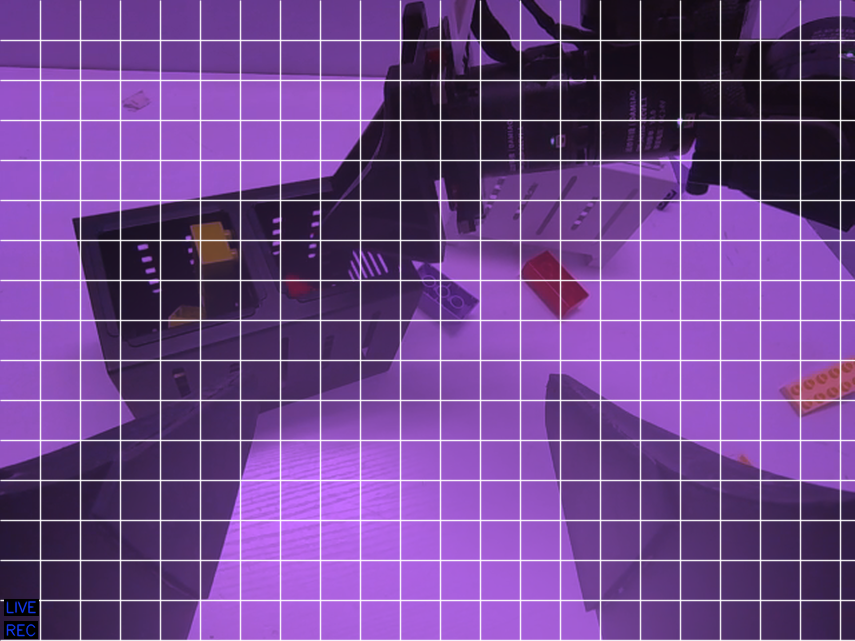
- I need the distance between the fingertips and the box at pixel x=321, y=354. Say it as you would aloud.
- Nine inches
